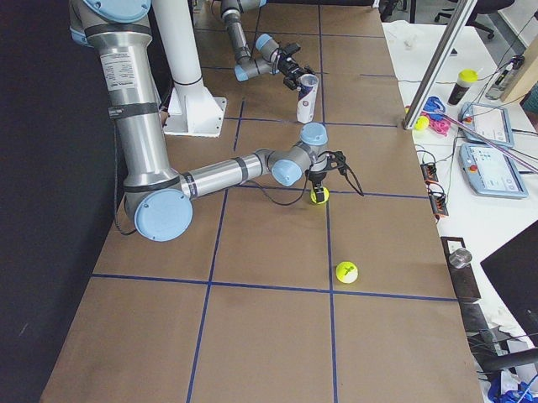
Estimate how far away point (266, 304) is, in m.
0.98
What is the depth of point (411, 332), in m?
0.93
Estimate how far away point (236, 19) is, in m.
1.50
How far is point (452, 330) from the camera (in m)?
0.94
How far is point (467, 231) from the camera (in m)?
1.25
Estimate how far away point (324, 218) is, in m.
1.17
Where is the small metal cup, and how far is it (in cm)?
(459, 259), 108.0 cm
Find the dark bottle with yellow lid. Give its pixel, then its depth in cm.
(466, 77), 156.4 cm
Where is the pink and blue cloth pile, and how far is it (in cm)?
(435, 108), 164.3 cm
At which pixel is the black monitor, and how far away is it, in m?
(514, 267), 0.878 m
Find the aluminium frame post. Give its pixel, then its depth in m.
(461, 13), 1.017 m
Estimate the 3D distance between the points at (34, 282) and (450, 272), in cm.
130.4
